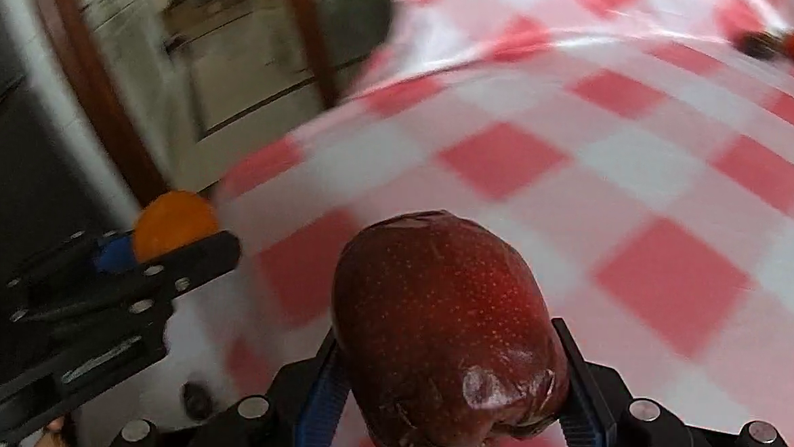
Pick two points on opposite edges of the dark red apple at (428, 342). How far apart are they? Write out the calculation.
True size ≈ 4.8 cm
Edges: (346, 376), (543, 297)
Apparent size = √((543 − 346)² + (376 − 297)²) = 212 px
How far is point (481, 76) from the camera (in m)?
0.30
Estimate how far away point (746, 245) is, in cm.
16.0
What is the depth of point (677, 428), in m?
0.06
